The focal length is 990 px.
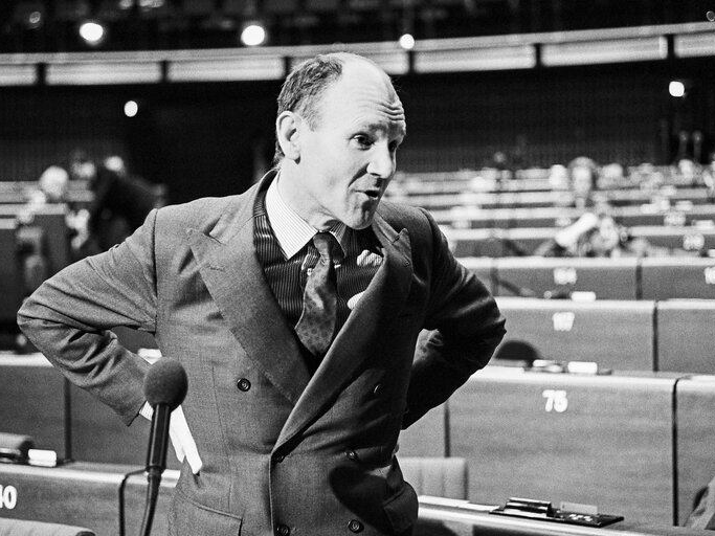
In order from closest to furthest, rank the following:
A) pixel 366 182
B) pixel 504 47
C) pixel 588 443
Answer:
pixel 366 182, pixel 588 443, pixel 504 47

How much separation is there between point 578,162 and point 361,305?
26.0ft

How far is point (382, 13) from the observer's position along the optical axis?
15400 mm

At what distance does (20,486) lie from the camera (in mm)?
2383

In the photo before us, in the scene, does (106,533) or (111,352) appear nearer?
(111,352)

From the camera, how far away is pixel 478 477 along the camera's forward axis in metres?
3.31

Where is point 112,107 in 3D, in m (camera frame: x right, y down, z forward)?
(-4.08, -2.67, 16.34)

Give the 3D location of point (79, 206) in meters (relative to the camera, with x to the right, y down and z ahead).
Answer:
(-3.06, -0.67, 10.77)

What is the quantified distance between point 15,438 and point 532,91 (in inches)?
569

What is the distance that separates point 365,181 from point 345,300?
0.18 meters

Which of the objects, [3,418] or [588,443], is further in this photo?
[3,418]

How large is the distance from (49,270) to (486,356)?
6865 mm

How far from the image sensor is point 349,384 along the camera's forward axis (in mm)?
1433

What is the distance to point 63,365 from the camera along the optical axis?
1.54 metres

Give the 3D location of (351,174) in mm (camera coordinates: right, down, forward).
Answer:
(-9, -131, 1382)

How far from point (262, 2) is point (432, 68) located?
3171mm

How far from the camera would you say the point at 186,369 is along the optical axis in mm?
1463

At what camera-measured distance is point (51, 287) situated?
1.54 metres

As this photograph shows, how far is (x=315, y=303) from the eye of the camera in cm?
141

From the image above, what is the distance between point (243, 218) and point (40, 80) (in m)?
14.0

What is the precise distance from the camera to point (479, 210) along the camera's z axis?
9.94m

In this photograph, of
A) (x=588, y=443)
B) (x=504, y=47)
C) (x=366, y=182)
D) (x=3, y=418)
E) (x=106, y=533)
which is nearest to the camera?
(x=366, y=182)
